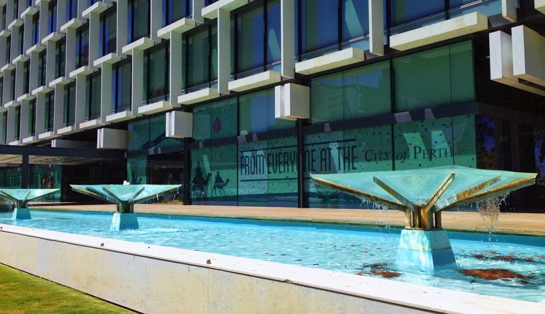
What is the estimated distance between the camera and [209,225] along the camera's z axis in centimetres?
1384

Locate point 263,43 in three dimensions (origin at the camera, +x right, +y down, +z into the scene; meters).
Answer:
(-0.42, -5.14, 21.22)

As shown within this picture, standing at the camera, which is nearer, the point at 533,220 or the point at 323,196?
the point at 533,220

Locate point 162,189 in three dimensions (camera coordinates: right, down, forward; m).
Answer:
(-3.02, 0.90, 12.90)

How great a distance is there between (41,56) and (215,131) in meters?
22.6

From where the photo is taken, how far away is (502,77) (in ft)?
41.0

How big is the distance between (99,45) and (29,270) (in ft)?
92.6

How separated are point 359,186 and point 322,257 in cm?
178

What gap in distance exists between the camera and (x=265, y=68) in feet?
68.7

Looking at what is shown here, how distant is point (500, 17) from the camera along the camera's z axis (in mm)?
13109

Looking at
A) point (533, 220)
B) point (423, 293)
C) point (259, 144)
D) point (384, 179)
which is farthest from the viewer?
point (259, 144)

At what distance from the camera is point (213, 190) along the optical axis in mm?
23719

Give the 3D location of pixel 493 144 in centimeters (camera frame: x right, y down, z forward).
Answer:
(680, -38, 1443)

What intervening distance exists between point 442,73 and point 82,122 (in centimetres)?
2473

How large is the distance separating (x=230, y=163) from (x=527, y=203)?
12817 mm

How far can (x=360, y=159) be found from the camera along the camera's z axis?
17.2 metres

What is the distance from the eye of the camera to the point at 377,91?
16984 mm

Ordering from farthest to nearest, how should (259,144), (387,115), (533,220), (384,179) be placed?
(259,144) > (387,115) > (533,220) > (384,179)

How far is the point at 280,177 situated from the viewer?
2020cm

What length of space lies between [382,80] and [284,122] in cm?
506

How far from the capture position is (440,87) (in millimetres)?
15117

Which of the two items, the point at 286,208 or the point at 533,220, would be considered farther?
the point at 286,208

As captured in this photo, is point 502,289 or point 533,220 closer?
point 502,289
